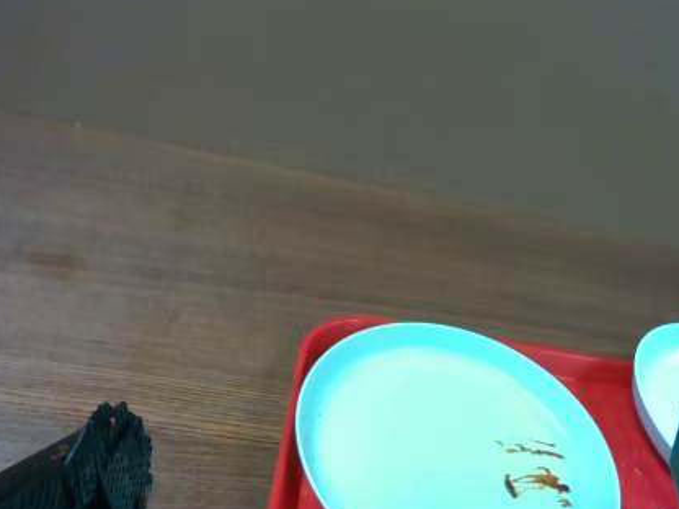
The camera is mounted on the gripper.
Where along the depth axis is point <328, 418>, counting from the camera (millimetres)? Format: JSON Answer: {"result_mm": 300}
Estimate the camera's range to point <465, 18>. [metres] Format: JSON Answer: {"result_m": 0.519}
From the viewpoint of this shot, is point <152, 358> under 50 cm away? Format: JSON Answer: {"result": true}
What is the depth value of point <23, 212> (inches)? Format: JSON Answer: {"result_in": 17.3}
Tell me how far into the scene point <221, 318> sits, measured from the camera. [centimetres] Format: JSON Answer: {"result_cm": 36.9}
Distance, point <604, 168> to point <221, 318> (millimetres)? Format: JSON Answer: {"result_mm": 474}
